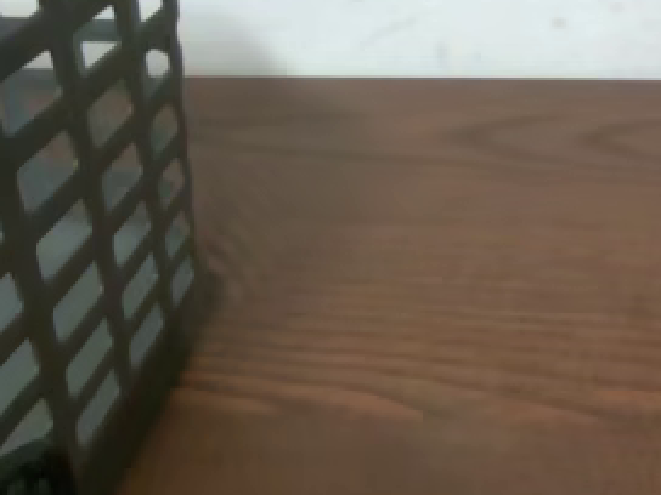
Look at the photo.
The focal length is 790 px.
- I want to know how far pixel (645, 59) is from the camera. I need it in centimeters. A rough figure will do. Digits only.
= 56
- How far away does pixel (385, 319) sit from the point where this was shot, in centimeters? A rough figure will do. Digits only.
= 38
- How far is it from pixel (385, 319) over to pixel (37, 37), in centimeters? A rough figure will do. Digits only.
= 21
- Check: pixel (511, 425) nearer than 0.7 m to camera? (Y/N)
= Y
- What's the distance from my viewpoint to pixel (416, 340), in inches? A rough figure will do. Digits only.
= 14
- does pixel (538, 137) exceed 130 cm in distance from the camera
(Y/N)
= N
